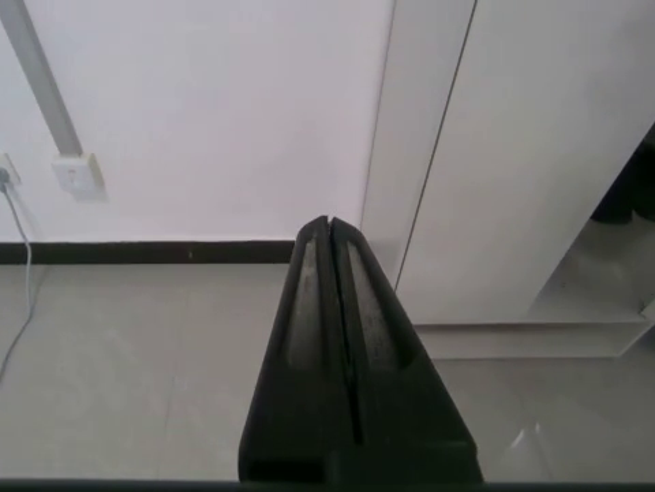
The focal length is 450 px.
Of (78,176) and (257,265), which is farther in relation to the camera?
(257,265)

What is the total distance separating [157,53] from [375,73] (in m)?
0.32

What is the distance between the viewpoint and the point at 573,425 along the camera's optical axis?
2.517 feet

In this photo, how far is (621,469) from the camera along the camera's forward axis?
2.382ft

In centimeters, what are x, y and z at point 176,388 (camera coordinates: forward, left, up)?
(73.9, 26.0, -24.5)

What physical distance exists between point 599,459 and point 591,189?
0.46m

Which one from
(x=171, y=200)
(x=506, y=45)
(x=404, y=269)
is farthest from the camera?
(x=171, y=200)

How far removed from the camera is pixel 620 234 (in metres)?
0.81

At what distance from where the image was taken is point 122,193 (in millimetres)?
780

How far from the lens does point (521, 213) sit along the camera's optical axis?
580 mm

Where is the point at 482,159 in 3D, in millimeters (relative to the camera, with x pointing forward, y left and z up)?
(509, -171, 97)

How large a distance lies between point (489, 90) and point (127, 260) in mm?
741

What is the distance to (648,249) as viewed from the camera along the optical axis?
75.2cm

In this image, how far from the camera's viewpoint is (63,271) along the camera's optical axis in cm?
86.6

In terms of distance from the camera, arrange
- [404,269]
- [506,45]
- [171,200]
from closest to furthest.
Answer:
[506,45] → [404,269] → [171,200]

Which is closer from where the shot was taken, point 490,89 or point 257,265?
point 490,89

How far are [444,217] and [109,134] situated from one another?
0.54 m

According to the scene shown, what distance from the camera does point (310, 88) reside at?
0.69 meters

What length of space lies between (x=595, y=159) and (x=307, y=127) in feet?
1.33

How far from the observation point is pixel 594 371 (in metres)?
0.84

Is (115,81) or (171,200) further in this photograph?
(171,200)

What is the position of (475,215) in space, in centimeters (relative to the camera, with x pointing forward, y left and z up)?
(57.1, -18.4, 3.9)

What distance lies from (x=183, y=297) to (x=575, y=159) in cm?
68.6
